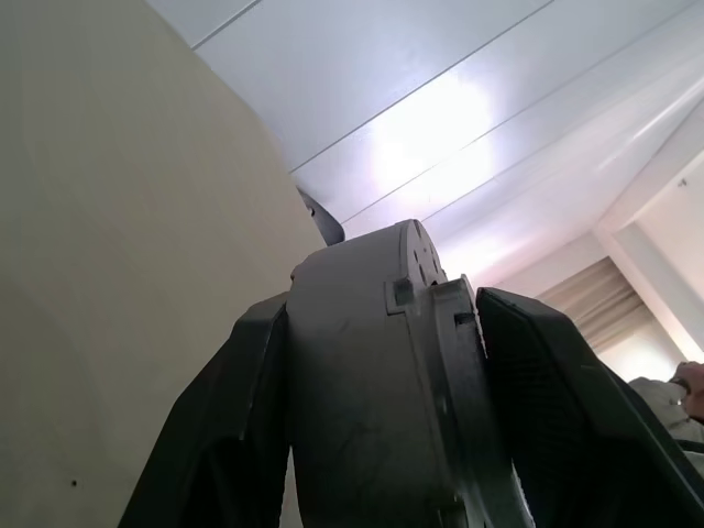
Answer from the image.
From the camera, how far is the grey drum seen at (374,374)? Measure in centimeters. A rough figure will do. Around 8 centimeters.
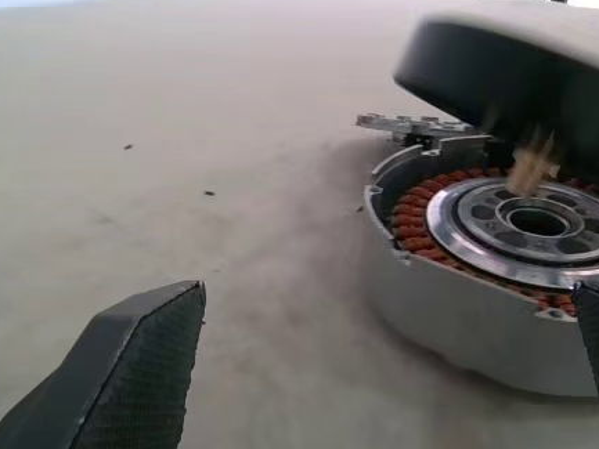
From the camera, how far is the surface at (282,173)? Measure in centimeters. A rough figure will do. Around 22 centimeters.
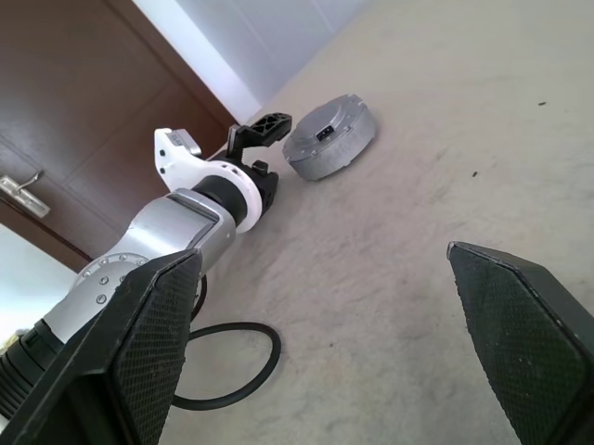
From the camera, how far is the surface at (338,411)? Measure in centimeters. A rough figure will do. Around 18 centimeters.
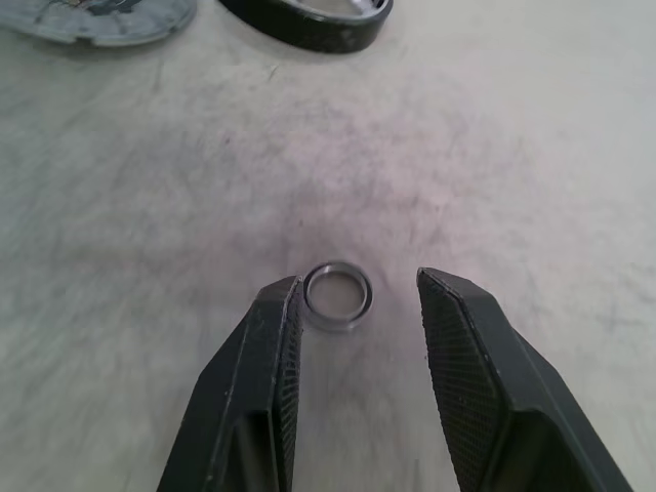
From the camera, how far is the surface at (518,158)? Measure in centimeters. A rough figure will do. Around 16 centimeters.
